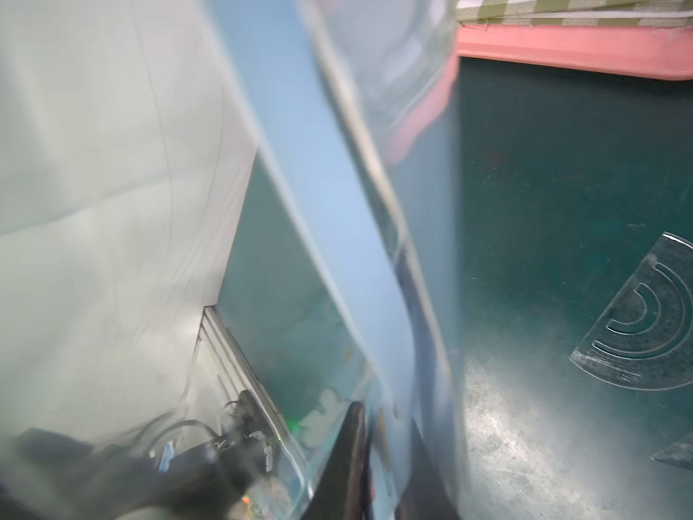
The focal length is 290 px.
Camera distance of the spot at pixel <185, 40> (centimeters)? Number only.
42.4
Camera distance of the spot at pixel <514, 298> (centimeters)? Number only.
22.9
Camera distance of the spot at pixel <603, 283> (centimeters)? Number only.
18.8
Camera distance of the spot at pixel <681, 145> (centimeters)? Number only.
16.1
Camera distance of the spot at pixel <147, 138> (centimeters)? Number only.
45.6
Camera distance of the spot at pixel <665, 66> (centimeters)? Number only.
16.4
